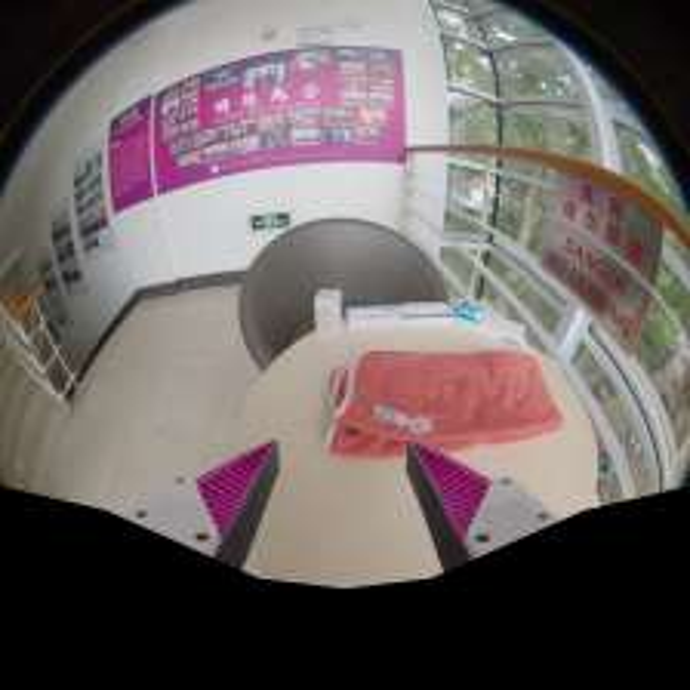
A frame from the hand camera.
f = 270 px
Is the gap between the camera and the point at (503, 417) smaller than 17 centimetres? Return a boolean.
False
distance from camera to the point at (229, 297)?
The distance between the lens and the point at (229, 297) is 222.4 centimetres.
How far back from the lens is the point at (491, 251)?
The point at (491, 251) sits 223.8 centimetres from the camera.
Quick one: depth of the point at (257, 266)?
The z-distance from the camera to the point at (257, 266) is 96.1 centimetres.
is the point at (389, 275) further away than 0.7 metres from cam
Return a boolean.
True
